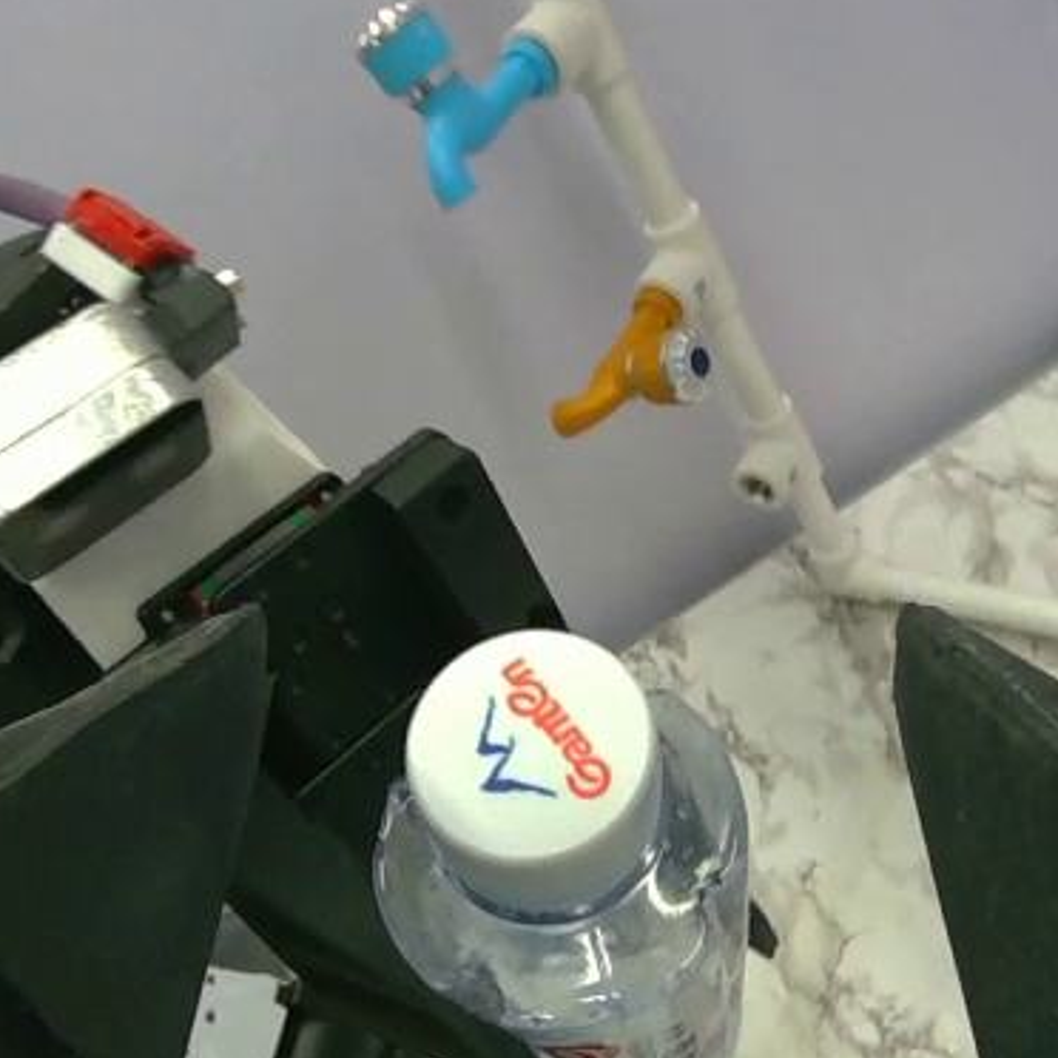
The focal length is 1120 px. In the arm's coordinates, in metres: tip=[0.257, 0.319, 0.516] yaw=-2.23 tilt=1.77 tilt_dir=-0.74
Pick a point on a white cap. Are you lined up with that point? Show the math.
White cap: pixel (527, 772)
Spot straight below the gripper: (637, 734)
Error right in the image ~ -0.006 m
Error up in the image ~ -0.020 m
Image right, in the arm's axes = (cos(yaw), sin(yaw)) = (cos(-2.23), sin(-2.23)) = (-0.612, -0.790)
Image up, in the arm's axes = (-sin(yaw), cos(yaw)) = (0.790, -0.612)
Move = error right * image right + error up * image up = -0.006 * (-0.612, -0.790) + (-0.020) * (0.790, -0.612) = (-0.012, 0.017) m
Goal = tip + move = (0.257, 0.319) + (-0.012, 0.017) = (0.245, 0.336) m
Length of the move = sqrt((-0.012)**2 + 0.017**2) = 0.021 m
Lined up (within 0.02 m)? 0.021 >= 0.02, so no
